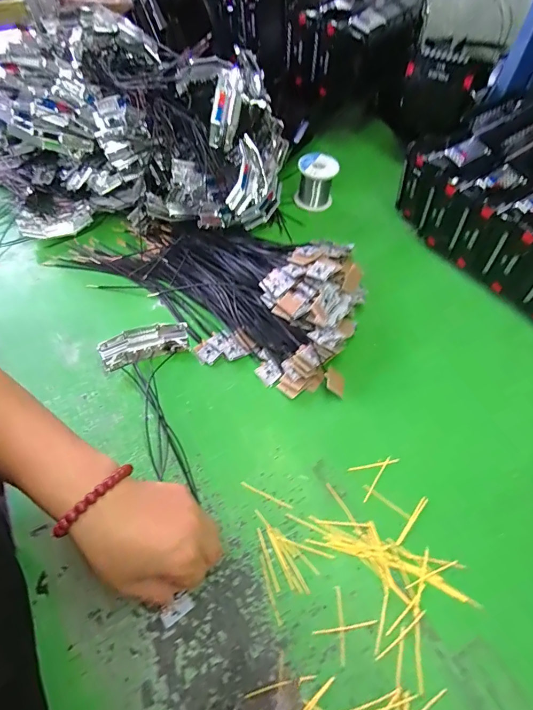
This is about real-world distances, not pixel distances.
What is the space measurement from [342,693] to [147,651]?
0.151m

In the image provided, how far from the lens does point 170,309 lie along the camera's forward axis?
1.636 feet

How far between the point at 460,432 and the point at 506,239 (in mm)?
242

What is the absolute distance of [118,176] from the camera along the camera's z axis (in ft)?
1.736

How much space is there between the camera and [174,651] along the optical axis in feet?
0.976

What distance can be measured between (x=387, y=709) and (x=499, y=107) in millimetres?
718

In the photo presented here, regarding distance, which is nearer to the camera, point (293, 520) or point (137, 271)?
point (293, 520)

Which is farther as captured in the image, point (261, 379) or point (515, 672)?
point (261, 379)

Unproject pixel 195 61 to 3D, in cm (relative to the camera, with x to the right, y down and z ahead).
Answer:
(-9.7, -40.1, 52.0)

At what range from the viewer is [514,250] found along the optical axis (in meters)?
0.454

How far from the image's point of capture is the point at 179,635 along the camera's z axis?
303 mm

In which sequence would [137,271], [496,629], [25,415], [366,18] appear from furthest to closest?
[366,18], [137,271], [496,629], [25,415]

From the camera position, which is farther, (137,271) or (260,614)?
(137,271)

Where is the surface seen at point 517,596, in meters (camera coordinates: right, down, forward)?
(0.210, 0.203, 0.320)

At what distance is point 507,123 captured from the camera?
1.749 feet

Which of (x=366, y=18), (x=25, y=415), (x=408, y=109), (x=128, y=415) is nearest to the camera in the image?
(x=25, y=415)

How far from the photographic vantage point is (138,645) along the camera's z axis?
0.299m

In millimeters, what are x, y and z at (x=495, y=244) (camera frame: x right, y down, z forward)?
(283, -136, 471)

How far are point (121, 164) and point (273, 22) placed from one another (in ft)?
1.281

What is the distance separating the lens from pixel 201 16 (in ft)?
2.380

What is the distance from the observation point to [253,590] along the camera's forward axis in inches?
12.58

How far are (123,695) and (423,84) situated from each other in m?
0.982

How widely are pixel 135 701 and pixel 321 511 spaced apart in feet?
0.652
